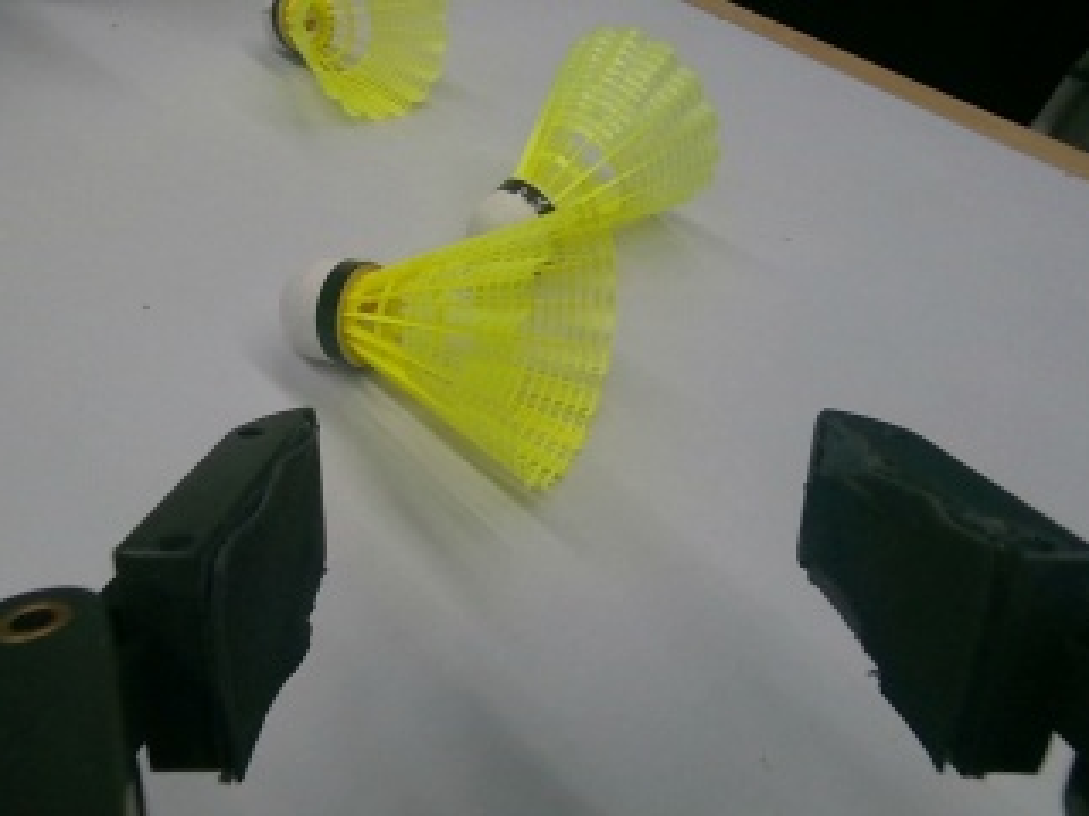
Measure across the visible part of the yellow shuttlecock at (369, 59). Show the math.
Physical size ≈ 5.5 cm
Opposite edges: (301, 59), (440, 59)
Apparent size = 440 − 301 = 139 px
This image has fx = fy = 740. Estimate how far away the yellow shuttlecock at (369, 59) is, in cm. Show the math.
Distance = focal length × physical size ÷ apparent size = 740 × 5.5 ÷ 139 = 29.3 cm
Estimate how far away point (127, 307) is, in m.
0.201
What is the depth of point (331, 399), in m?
0.188
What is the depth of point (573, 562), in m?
0.163
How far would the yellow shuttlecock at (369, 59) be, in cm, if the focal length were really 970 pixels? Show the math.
Distance = focal length × physical size ÷ apparent size = 970 × 5.5 ÷ 139 = 38.4 cm
